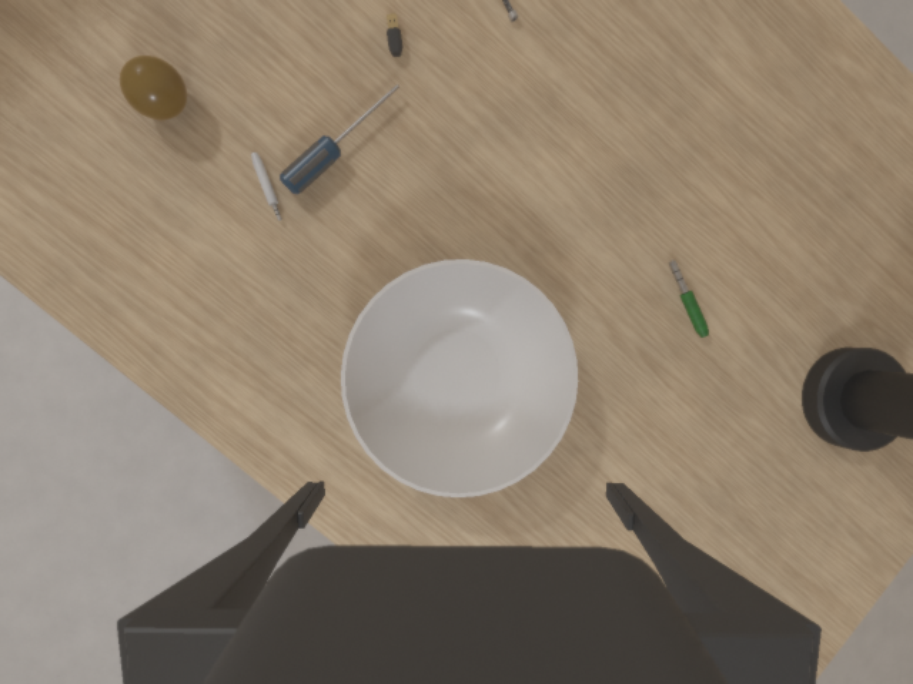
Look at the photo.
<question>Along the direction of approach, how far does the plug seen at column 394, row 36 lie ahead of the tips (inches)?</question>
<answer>10.4 in.</answer>
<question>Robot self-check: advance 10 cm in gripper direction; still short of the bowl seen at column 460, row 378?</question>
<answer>Yes.</answer>
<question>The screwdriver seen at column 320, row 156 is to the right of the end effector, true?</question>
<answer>No.</answer>
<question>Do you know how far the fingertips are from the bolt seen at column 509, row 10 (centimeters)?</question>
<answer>40.4 cm.</answer>
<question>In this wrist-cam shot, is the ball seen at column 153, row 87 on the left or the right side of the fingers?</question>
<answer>Left.</answer>
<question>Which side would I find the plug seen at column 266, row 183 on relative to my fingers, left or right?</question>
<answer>Left.</answer>
